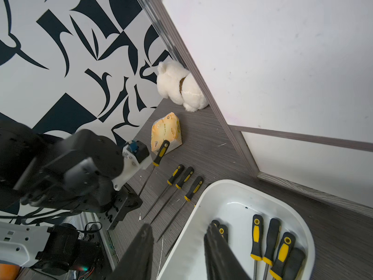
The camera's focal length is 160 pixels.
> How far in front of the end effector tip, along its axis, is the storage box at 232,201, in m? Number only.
0.162
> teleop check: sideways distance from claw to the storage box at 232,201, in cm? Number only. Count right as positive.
+9.8
